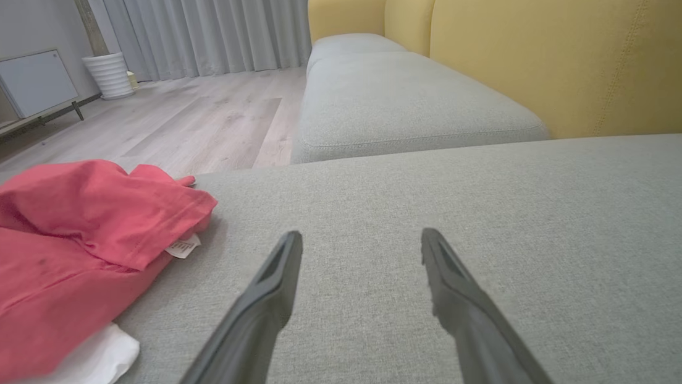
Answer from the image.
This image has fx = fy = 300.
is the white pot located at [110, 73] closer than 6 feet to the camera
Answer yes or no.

No.

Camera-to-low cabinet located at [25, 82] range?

Around 6.2 feet.

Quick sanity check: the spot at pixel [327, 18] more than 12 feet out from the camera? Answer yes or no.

No.

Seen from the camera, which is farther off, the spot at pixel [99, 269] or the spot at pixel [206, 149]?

The spot at pixel [206, 149].

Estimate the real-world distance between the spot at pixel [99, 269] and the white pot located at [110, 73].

Around 11.3 feet.

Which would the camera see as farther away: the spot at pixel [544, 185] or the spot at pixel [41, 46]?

The spot at pixel [41, 46].

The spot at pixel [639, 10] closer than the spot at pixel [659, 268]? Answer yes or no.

No.

